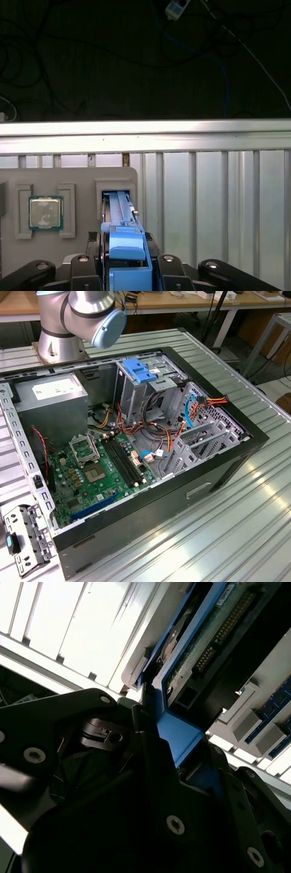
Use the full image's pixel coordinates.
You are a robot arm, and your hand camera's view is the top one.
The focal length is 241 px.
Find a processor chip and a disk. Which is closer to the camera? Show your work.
Processor chip: pixel (45, 213), depth: about 25.7 cm
Disk: pixel (120, 209), depth: about 18.0 cm
Compare the depths: 18.0 < 25.7
Answer: disk
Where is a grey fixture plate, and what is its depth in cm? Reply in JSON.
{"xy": [37, 181], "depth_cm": 26.5}
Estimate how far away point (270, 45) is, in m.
1.14
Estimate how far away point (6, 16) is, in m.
1.08
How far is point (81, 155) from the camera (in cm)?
27.8
